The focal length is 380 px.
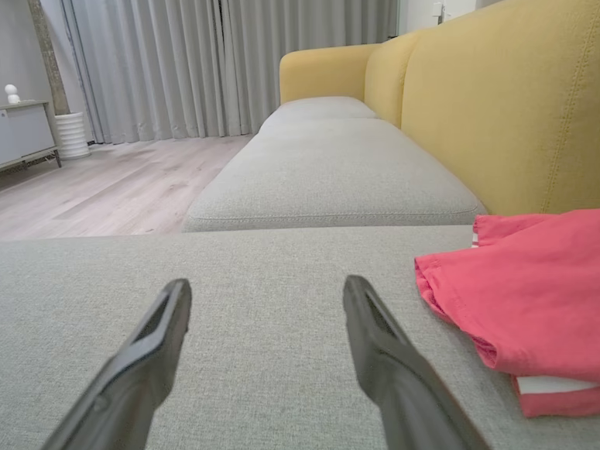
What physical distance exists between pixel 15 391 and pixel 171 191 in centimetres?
190.3

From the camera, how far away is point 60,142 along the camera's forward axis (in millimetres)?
2916

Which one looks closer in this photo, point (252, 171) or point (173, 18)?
point (252, 171)

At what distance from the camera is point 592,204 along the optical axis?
0.573m

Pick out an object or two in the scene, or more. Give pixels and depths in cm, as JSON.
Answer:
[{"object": "garment", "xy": [587, 299], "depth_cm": 25.7}]

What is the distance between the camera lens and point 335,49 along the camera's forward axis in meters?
2.706

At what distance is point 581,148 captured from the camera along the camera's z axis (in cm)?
55.7

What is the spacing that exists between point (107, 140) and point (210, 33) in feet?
4.913

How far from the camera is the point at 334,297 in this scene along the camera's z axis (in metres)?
0.318

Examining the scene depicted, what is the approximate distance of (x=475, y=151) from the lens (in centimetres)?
80.3

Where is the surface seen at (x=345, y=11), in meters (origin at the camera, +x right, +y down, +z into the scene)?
(0.369, -1.769, 3.360)

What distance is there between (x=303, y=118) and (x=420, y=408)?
65.02 inches

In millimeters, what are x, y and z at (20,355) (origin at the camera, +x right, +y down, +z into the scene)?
(-210, 97, 258)

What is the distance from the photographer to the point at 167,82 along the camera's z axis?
11.916 ft

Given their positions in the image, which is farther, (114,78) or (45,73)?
(114,78)

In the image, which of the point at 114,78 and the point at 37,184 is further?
the point at 114,78

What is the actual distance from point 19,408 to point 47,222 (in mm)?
1783

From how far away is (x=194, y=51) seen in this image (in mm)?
3530
